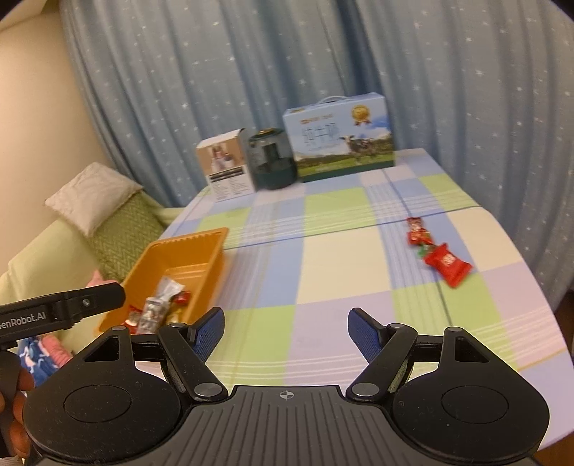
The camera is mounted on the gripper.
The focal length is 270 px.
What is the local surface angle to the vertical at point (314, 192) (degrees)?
90
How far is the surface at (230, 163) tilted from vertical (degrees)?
3
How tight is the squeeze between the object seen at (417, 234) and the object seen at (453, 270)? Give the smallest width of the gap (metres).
0.039
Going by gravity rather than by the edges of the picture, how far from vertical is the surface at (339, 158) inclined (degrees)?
4
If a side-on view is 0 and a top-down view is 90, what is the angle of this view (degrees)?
33
